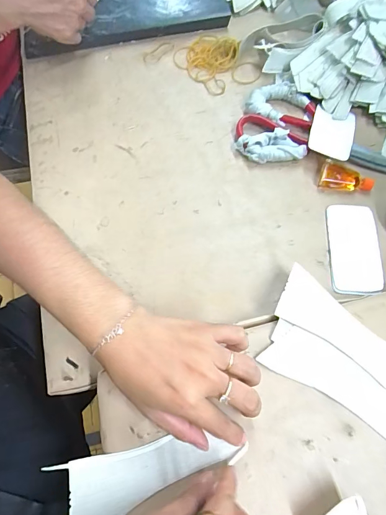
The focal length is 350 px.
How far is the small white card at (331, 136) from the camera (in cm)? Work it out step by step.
Endpoints: (350, 112), (337, 160)
Real size ~ 6.2 cm
Size in the image = sqrt((350 - 337)**2 + (160 - 112)**2) = 50 px
Distance from the camera = focal length * real size / size in the image = 350 * 6.2 / 50 = 43.4 cm
